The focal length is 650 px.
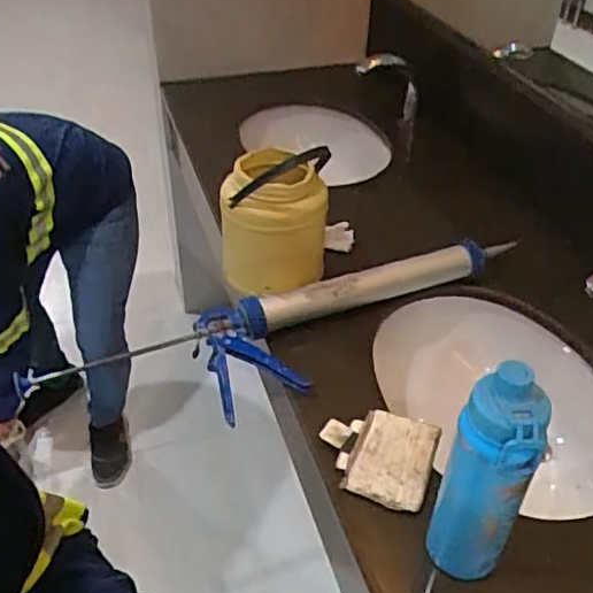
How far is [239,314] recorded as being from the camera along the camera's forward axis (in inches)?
37.21

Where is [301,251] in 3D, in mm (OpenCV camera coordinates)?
(7, -65, 937)

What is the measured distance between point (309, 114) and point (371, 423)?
3.062 feet

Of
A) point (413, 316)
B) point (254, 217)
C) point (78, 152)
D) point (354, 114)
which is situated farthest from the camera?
point (354, 114)

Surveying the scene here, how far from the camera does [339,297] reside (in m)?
0.981

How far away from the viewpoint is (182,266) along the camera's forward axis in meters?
2.096

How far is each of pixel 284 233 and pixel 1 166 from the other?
59.4 cm

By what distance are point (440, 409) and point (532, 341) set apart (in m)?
0.213

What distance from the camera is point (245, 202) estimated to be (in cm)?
90.9

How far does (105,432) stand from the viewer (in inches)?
68.17

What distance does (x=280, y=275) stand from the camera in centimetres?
97.5

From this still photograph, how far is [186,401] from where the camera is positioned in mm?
1826

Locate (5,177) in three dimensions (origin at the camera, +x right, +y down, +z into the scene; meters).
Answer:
(-0.522, -0.213, 1.171)

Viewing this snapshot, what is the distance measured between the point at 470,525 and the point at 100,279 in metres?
1.026

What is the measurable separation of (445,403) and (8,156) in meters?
0.917

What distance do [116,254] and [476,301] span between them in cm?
78.2

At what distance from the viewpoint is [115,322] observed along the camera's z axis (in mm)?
1471

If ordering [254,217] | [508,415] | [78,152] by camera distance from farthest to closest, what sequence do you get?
[78,152] → [254,217] → [508,415]

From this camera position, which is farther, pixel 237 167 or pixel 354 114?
pixel 354 114

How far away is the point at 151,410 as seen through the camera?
1861mm

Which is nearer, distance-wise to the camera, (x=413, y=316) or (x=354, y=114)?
(x=413, y=316)

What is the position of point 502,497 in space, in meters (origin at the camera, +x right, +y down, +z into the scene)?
(0.193, 0.187, 0.606)

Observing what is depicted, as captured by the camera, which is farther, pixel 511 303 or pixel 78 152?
pixel 78 152
